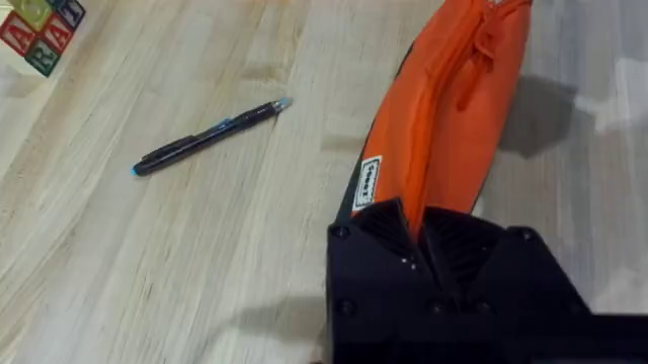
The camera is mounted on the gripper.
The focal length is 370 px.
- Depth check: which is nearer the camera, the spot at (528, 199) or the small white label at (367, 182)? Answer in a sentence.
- Checking the spot at (528, 199) against the small white label at (367, 182), the one with less depth is the small white label at (367, 182).
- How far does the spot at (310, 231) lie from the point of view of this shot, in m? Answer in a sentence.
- The spot at (310, 231) has a depth from the camera of 0.279 meters.
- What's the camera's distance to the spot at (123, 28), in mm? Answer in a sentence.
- Relative to the camera, the spot at (123, 28) sits at a depth of 387 millimeters.
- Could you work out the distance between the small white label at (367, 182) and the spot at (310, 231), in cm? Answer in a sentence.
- The estimated distance from the spot at (310, 231) to the small white label at (367, 182) is 7.0 centimeters.
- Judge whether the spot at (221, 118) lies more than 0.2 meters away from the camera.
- yep
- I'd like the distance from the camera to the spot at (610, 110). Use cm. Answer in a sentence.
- The spot at (610, 110) appears at a camera distance of 29.7 centimeters.
